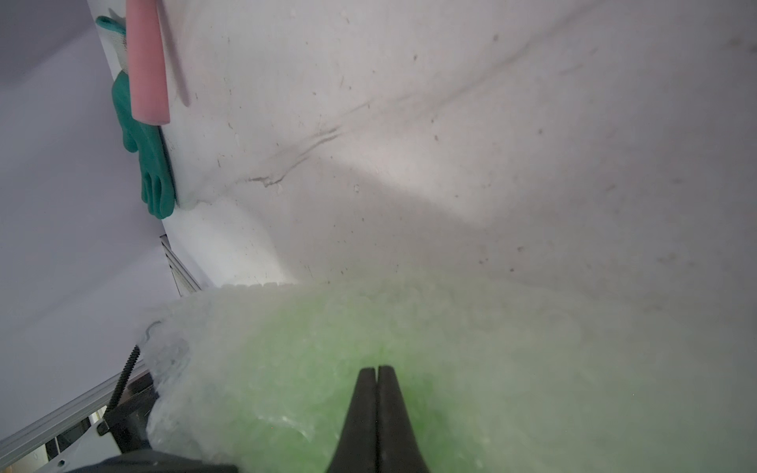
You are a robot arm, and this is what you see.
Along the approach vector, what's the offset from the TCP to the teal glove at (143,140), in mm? Approximately 280 mm.
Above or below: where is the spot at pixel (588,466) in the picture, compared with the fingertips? The spot at pixel (588,466) appears below the fingertips in the picture.
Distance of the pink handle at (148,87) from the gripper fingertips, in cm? 26.7 cm in a straight line.
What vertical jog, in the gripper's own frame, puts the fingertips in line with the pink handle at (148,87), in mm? Move the gripper 89 mm up.
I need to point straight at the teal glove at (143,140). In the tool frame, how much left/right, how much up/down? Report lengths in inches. Shift 11.5 in left and 1.4 in up.
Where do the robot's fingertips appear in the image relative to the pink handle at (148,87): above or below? The robot's fingertips appear below the pink handle at (148,87) in the image.
